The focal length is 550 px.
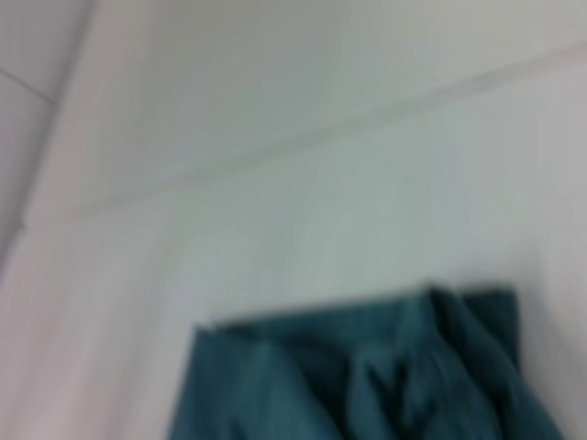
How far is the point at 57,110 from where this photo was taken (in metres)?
0.914

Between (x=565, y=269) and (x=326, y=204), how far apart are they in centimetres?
18.5

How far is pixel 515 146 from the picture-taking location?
34.4 cm

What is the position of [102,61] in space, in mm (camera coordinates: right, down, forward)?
(-317, -260, 905)

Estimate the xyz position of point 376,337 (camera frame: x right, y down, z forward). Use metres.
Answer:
(0.048, 0.071, 0.343)

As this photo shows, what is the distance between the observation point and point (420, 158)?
0.390m

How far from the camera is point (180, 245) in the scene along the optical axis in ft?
1.778

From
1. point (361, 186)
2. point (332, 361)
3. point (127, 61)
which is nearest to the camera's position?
point (332, 361)

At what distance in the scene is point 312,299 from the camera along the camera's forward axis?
400mm

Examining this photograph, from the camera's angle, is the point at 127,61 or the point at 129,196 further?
the point at 127,61

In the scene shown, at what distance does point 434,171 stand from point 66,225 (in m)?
0.536

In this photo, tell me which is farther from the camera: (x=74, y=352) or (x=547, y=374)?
(x=74, y=352)

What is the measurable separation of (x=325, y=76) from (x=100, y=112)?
0.450 meters

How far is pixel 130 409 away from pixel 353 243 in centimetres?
25.1

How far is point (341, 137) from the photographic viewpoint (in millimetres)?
453

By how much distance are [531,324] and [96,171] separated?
1.993 ft

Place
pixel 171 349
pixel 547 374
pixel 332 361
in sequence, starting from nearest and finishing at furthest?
pixel 547 374, pixel 332 361, pixel 171 349

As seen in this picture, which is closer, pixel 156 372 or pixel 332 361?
pixel 332 361

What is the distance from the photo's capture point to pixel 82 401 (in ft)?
1.772

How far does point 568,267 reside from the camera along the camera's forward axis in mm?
294

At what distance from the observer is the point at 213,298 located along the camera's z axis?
47.4cm

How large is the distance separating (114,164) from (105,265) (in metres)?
0.157

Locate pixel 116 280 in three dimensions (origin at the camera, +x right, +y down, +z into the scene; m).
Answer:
(-0.192, 0.062, 0.590)
